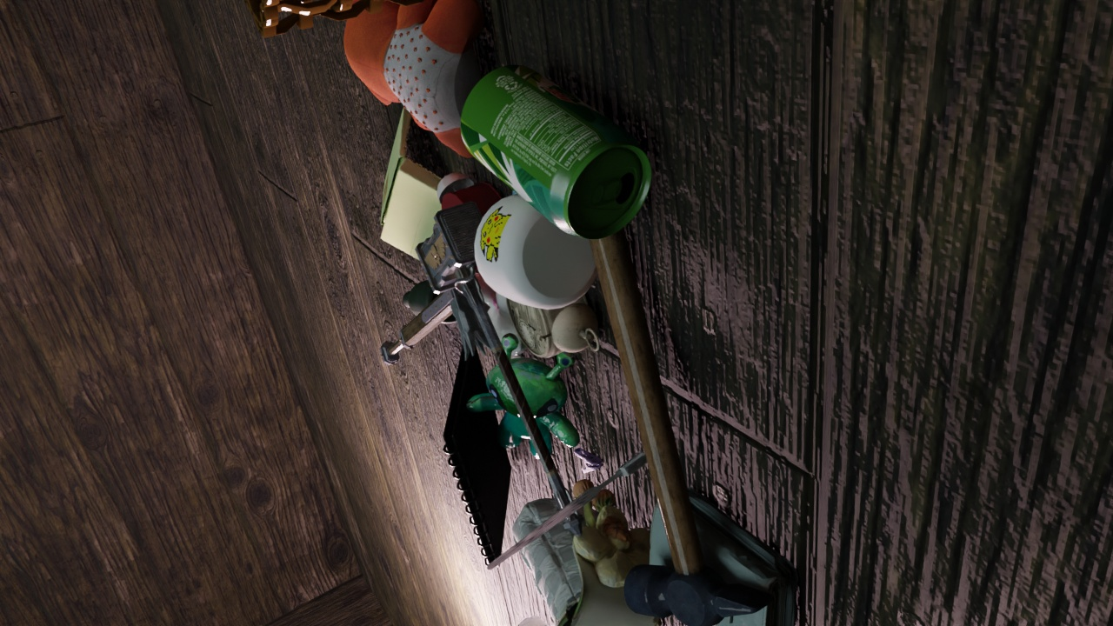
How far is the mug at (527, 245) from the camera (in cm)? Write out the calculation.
Edge pixels: (478, 225), (585, 293)
True size across the line of sight ≈ 10.5 cm
Apparent size = √((585 − 478)² + (293 − 225)²) = 127 px
Focal length ≈ 800 px
Distance = focal length × true size / apparent size = 800 × 10.5 / 127 = 66.1 cm
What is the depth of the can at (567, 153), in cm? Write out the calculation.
Edge pixels: (476, 83), (636, 215)
True size across the line of sight ≈ 15.4 cm
Apparent size = √((636 − 476)² + (215 − 83)²) = 207 px
Distance = focal length × true size / apparent size = 800 × 15.4 / 207 = 59.5 cm
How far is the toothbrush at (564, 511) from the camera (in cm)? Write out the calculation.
Edge pixels: (487, 569), (645, 456)
True size across the line of sight ≈ 16.9 cm
Apparent size = √((645 − 487)² + (569 − 456)²) = 194 px
Distance = focal length × true size / apparent size = 800 × 16.9 / 194 = 69.7 cm
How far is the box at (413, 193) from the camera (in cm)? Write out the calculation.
Edge pixels: (407, 111), (389, 245)
True size across the line of sight ≈ 16.3 cm
Apparent size = √((407 − 389)² + (245 − 111)²) = 135 px
Distance = focal length × true size / apparent size = 800 × 16.3 / 135 = 96.6 cm
